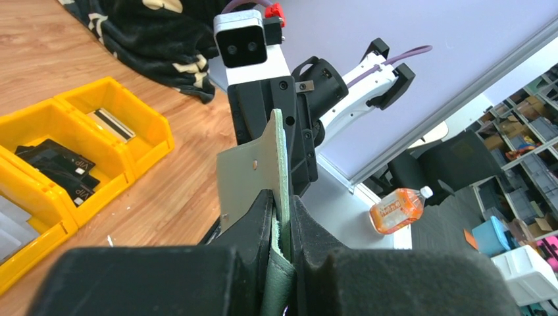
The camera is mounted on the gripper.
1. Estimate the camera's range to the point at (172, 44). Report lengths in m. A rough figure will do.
about 0.69 m
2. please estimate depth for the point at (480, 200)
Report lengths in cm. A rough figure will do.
about 446 cm
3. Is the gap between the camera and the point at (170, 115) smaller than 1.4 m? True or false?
true
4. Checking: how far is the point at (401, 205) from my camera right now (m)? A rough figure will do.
about 0.84 m
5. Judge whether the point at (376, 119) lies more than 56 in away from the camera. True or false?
false
